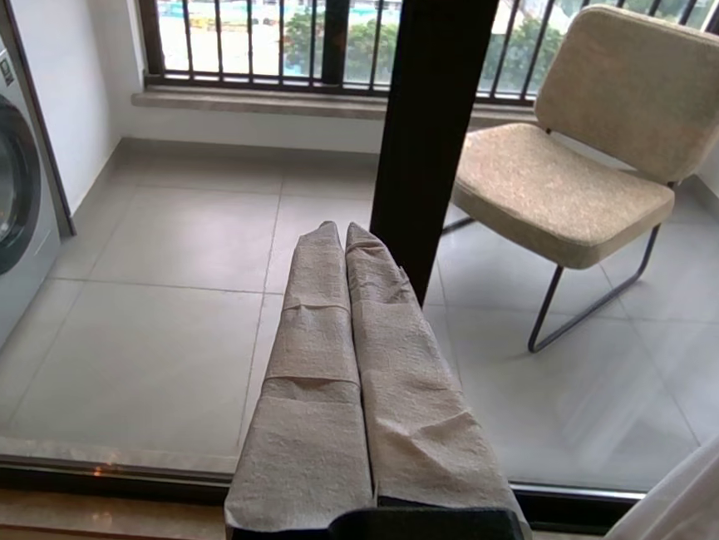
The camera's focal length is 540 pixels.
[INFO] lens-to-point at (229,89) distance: 2.00 m
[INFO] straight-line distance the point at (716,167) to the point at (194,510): 2.05 m
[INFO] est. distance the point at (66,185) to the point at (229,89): 0.70 m
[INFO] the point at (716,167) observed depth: 2.08 m
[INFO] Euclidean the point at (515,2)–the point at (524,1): 0.03 m
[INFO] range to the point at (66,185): 1.64 m
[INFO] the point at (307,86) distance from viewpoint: 2.04 m
